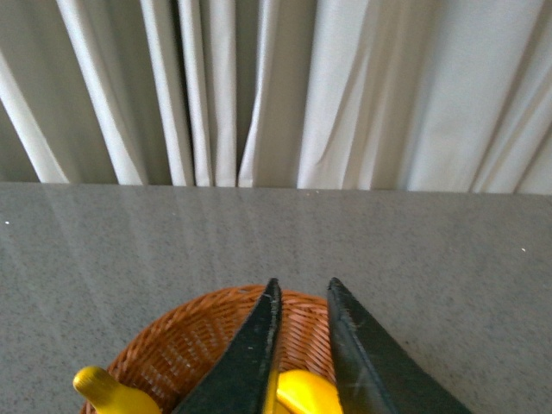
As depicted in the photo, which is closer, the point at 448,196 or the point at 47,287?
the point at 47,287

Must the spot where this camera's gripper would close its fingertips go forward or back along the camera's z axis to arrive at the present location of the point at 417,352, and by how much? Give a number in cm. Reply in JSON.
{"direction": "forward", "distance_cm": 24.0}

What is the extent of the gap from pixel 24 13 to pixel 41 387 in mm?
471

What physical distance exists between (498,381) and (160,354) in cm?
30.8

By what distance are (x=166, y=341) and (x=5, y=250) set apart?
1.053 feet

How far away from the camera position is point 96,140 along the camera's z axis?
0.58m

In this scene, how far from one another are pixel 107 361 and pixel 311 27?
1.478ft

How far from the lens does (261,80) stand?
460 mm

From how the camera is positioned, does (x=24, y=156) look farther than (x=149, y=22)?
Yes

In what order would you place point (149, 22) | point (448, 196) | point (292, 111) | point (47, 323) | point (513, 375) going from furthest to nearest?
1. point (448, 196)
2. point (292, 111)
3. point (149, 22)
4. point (47, 323)
5. point (513, 375)

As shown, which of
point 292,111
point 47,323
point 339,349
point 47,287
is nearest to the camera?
point 339,349

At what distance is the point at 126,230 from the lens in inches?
19.37

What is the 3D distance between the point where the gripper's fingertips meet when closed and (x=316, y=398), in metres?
0.19

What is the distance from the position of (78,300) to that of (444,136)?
1.768ft

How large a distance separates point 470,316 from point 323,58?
35.2cm

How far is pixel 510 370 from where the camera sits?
0.33 metres

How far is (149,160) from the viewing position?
59.2 centimetres

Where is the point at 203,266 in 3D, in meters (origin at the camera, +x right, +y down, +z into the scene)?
(-0.091, 0.071, 0.434)

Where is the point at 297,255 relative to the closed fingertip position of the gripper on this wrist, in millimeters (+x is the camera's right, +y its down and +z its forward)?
(20, 36, 353)

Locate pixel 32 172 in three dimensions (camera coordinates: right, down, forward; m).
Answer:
(-0.431, -0.068, 0.601)

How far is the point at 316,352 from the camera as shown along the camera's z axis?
29.7cm

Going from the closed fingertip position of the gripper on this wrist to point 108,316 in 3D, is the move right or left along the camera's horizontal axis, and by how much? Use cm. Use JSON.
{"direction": "left", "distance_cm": 19.2}

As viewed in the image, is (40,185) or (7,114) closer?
(7,114)

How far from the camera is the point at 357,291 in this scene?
405 millimetres

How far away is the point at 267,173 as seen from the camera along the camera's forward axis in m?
0.58

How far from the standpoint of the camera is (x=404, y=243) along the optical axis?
1.554 feet

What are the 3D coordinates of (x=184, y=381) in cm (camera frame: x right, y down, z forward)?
(-8.0, 14.9, 29.7)
